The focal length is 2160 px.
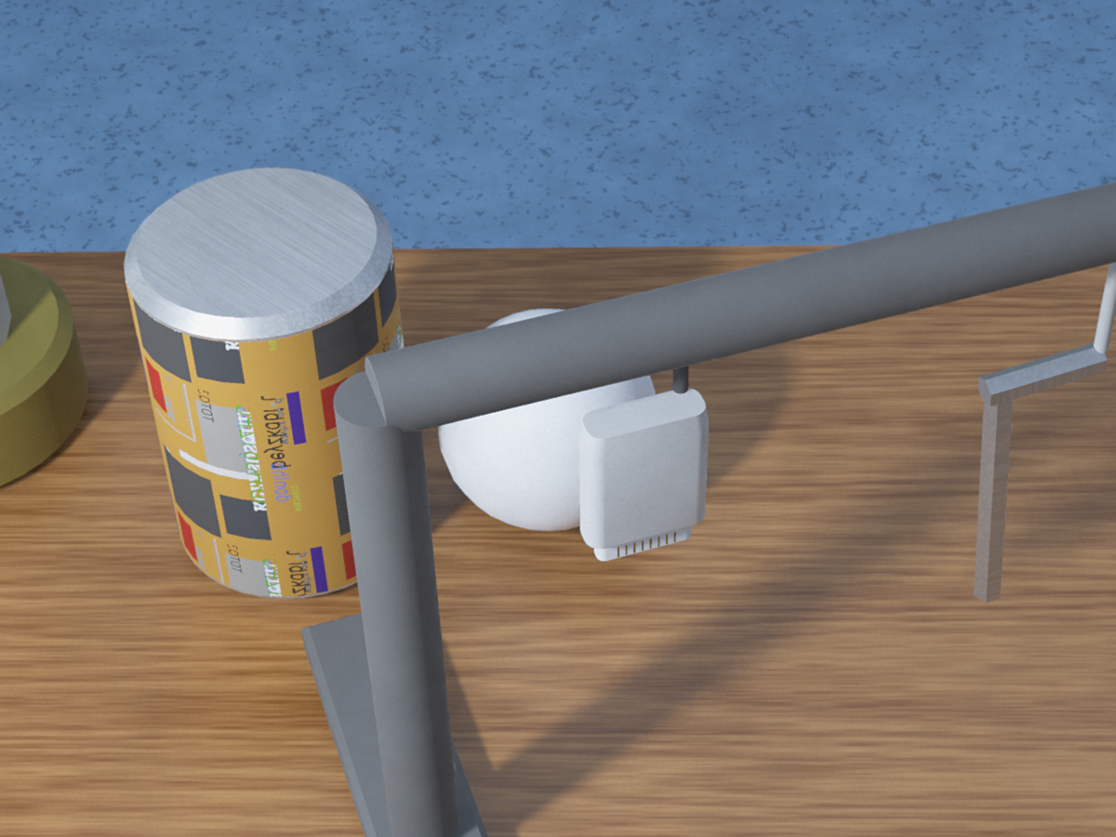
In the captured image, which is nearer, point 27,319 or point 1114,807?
point 1114,807

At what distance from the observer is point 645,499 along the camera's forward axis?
499mm

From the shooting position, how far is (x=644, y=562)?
653mm

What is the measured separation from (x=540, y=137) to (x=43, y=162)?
1.474 ft

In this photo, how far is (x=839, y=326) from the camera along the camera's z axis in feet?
1.59

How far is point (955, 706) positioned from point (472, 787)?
13.8 centimetres

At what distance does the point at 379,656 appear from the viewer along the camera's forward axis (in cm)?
51.1

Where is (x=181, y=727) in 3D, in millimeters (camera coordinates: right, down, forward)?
(-106, 87, 611)

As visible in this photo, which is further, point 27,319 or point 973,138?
point 973,138

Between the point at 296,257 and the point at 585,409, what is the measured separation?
9.4 cm

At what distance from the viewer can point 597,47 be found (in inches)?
81.08

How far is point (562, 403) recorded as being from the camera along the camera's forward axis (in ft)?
2.03

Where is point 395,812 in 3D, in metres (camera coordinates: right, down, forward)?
(-0.042, 0.101, 0.555)

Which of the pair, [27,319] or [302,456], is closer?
[302,456]

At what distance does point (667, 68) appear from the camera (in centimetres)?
203.1

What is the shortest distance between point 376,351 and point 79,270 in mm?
205

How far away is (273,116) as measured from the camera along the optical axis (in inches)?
78.40
